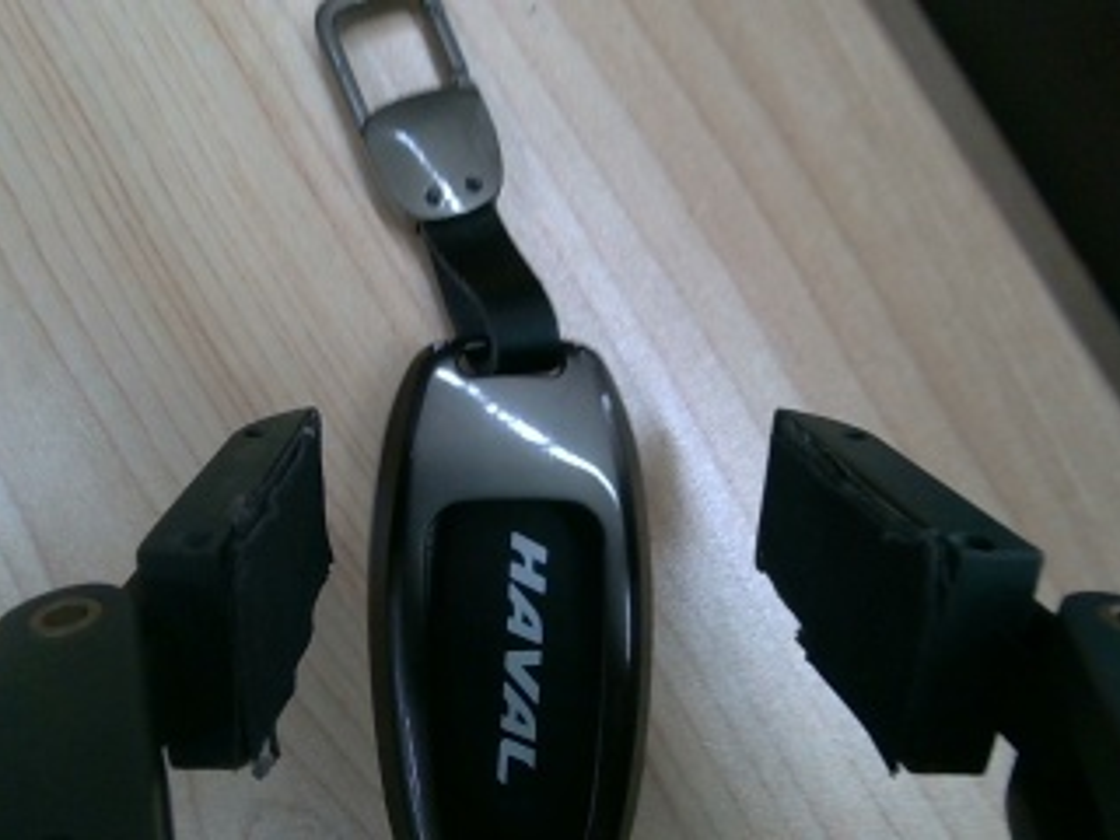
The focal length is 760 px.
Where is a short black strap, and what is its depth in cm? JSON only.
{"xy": [498, 306], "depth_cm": 11.1}
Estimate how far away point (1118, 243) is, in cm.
12.5
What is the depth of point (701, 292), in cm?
12.9
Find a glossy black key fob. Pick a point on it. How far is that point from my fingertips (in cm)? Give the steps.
Where the fingertips would meet: pixel (538, 463), depth ≈ 11.2 cm
Glossy black key fob: pixel (509, 540), depth ≈ 10.8 cm
Forward = object depth - fingertip depth = 10.8 - 11.2 = -0.4 cm
Right of the fingertips ≈ -0.4 cm
Down from the fingertips ≈ 1.1 cm
Distance = sqrt(forward^2 + right^2 + down^2) = sqrt((-0.4)^2 + (-0.4)^2 + 1.1^2) = 1.2 cm
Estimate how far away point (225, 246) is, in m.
0.126
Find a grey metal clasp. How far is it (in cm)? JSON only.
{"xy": [432, 138], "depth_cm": 11.9}
